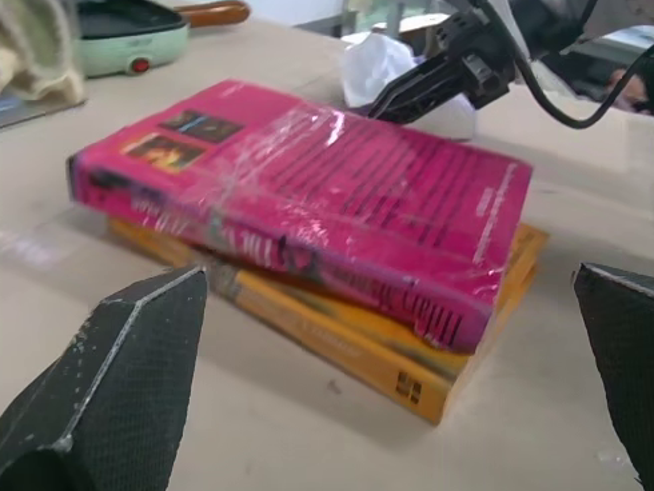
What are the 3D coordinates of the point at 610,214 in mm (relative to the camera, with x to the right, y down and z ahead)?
(229, -25, 418)

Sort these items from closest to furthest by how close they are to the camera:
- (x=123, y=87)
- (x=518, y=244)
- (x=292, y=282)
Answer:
1. (x=292, y=282)
2. (x=518, y=244)
3. (x=123, y=87)

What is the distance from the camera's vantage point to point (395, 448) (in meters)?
0.220

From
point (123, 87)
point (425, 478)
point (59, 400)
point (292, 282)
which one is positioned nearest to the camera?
point (59, 400)

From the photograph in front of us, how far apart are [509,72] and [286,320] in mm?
240

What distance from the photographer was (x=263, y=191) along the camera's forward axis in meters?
0.280

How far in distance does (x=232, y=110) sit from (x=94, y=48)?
22.4 cm

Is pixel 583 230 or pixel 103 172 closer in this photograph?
pixel 103 172

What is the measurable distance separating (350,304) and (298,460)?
0.075 m

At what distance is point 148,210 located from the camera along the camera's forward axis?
280 millimetres

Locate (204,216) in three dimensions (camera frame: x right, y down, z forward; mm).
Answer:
(-60, -14, 263)

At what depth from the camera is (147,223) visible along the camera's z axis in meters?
0.283

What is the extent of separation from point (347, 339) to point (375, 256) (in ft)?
0.131

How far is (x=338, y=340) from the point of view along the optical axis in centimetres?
24.4

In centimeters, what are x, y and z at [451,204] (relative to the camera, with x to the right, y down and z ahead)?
(6.7, -2.2, 28.1)

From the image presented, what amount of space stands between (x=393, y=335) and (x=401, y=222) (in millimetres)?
59

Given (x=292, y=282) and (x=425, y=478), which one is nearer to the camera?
(x=425, y=478)

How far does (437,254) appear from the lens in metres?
0.243

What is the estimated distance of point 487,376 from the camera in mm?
260

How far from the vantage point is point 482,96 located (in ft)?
1.259

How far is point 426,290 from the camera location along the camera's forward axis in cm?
22.4

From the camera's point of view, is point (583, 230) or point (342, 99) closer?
point (583, 230)

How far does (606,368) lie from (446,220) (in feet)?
0.598
